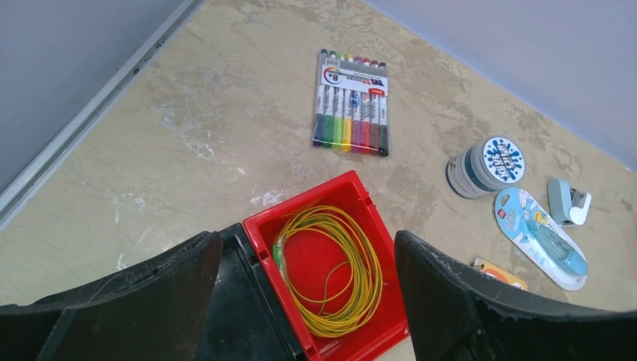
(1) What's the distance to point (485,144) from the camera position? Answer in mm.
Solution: around 383 mm
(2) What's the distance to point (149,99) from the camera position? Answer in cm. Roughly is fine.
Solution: around 37 cm
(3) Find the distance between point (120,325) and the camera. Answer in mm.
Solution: around 74 mm
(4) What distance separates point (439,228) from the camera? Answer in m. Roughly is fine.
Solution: around 0.41 m
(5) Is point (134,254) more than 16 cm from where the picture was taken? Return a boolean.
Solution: true
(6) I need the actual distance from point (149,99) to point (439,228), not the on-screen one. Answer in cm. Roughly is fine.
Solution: around 38 cm
